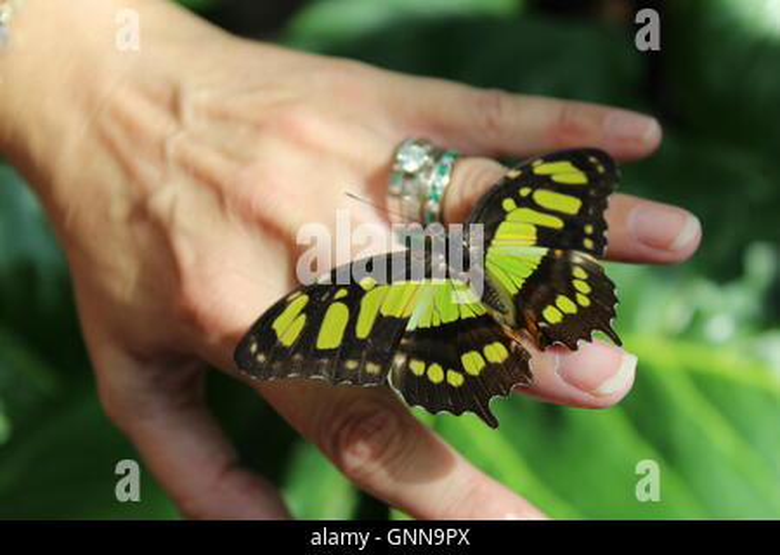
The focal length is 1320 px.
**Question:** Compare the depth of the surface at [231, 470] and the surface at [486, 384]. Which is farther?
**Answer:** The surface at [231, 470].

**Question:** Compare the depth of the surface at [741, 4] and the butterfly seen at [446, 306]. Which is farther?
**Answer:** The surface at [741, 4].

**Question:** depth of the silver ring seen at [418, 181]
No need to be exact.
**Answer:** Roughly 12 inches.

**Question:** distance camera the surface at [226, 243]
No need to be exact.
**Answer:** Roughly 13 inches.

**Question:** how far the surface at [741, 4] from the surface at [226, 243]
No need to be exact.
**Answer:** Roughly 7 inches.

